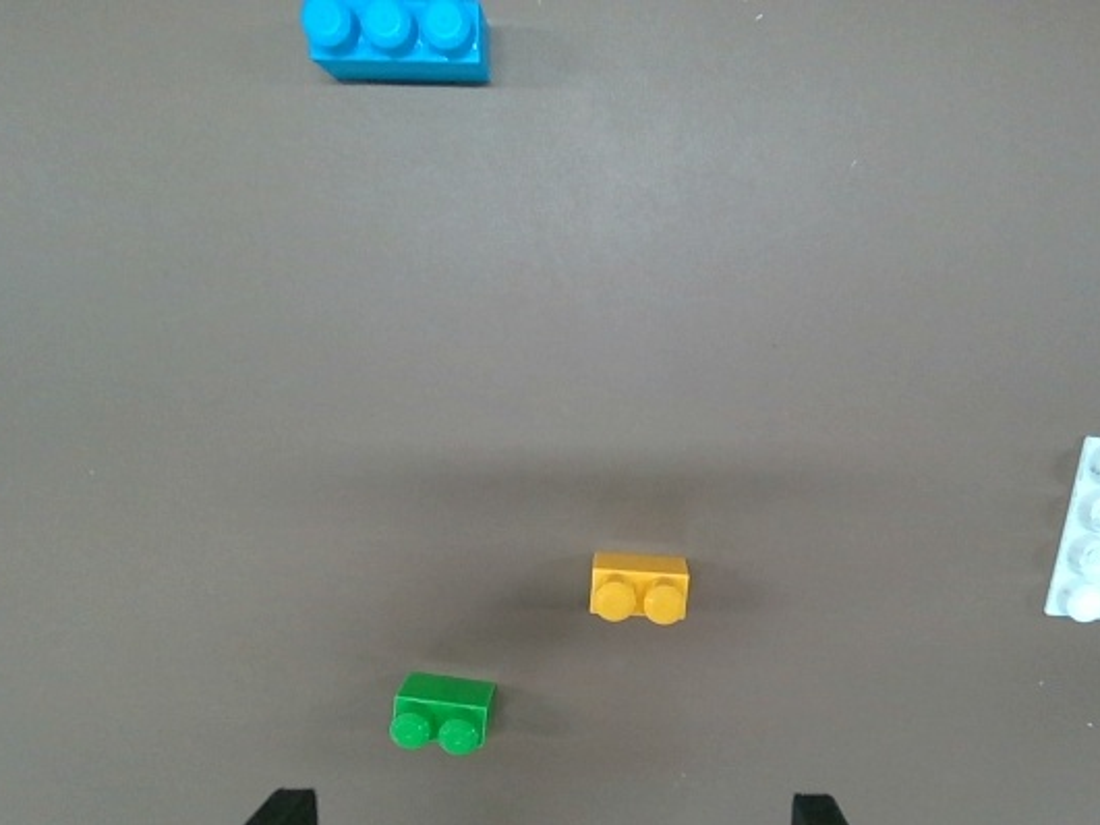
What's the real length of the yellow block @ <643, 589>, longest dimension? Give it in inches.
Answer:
I'd say 2.4 in.
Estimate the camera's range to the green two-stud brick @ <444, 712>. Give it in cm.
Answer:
53.7 cm from the camera.
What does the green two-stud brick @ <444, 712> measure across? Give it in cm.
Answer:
Something like 6.6 cm.
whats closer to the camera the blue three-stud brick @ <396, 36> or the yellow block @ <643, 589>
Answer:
The blue three-stud brick is nearer.
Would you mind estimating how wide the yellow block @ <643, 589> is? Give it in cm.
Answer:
I'd estimate 4.2 cm.
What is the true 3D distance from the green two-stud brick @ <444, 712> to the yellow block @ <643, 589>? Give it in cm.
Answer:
About 15.8 cm apart.
